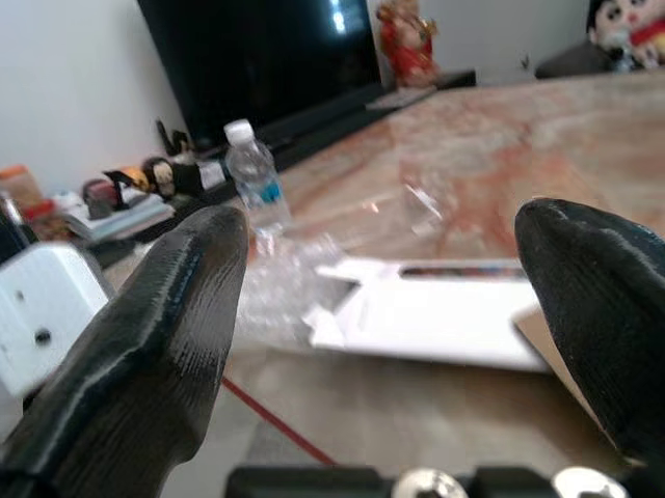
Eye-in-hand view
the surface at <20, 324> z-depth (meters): 0.165
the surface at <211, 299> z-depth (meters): 0.073
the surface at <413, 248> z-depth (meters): 0.404
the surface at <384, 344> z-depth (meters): 0.253
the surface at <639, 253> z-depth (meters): 0.064
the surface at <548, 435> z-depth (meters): 0.214
